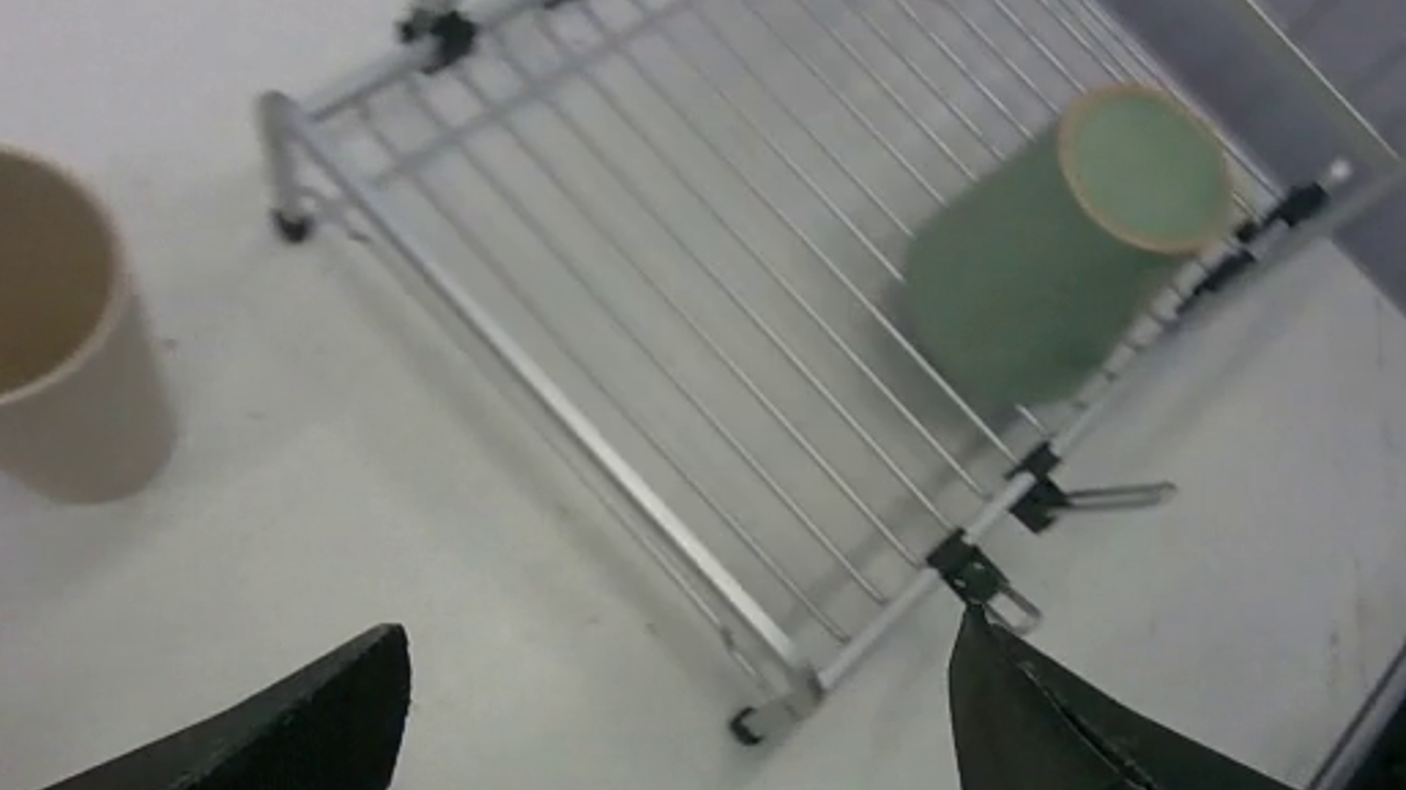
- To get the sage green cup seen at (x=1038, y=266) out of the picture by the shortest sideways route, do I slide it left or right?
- Right.
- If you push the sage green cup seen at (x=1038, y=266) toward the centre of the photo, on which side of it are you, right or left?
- Right.
